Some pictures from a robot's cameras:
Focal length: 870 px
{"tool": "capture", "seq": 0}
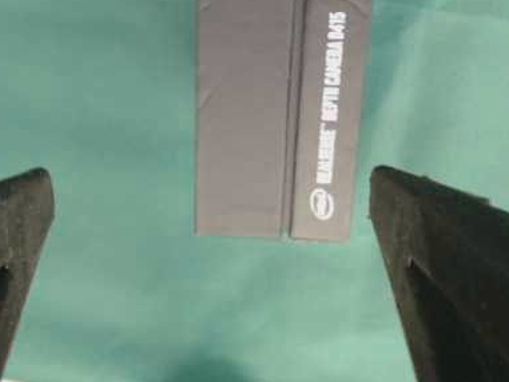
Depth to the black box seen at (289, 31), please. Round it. 27 centimeters
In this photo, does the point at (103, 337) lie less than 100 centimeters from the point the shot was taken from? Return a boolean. true
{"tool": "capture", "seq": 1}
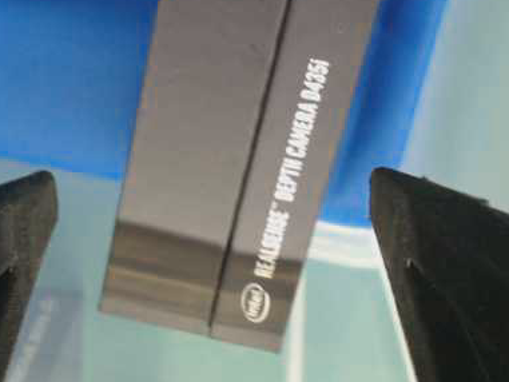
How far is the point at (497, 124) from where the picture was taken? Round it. 25 centimeters
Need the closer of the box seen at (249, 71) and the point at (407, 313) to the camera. the point at (407, 313)
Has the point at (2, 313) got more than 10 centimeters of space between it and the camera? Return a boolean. true
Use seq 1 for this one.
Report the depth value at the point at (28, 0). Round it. 29 centimeters
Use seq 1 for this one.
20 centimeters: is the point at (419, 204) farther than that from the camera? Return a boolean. false
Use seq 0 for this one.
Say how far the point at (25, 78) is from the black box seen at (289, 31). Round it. 15 centimeters
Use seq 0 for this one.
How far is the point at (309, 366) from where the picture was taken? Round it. 43 centimeters
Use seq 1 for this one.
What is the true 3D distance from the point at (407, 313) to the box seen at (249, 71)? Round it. 9 centimeters
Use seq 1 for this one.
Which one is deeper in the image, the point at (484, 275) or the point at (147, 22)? the point at (147, 22)
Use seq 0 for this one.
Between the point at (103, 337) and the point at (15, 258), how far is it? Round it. 30 centimeters
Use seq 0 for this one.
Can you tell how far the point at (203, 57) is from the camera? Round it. 28 centimeters
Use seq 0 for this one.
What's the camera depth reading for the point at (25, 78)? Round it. 37 centimeters
